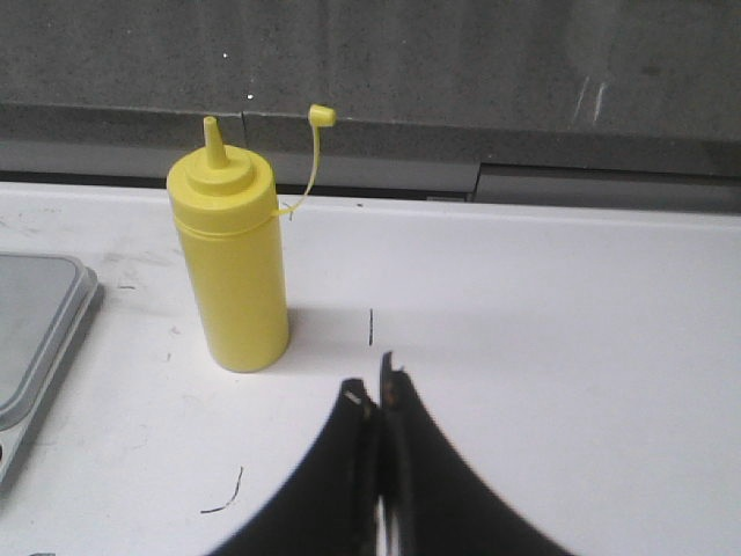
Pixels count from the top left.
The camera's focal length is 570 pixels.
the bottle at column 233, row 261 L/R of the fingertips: left
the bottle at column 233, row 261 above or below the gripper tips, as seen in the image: above
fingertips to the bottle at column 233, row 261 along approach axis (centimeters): 22
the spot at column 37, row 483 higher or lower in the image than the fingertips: lower
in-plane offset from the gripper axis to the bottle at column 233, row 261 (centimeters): 8 left / 5 down
